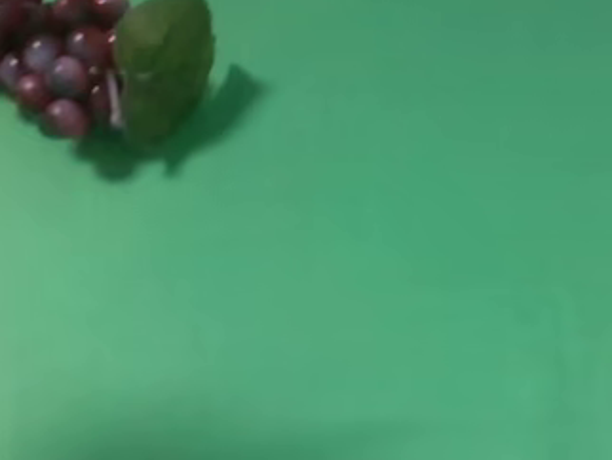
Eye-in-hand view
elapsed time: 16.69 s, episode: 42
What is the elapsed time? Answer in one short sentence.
The elapsed time is 16.69 s.
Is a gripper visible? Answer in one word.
No
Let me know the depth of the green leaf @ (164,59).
~53.4 cm
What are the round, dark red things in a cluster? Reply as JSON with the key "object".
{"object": "grapes"}
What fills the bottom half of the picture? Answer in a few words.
A plain green surface
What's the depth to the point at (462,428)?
~46.8 cm
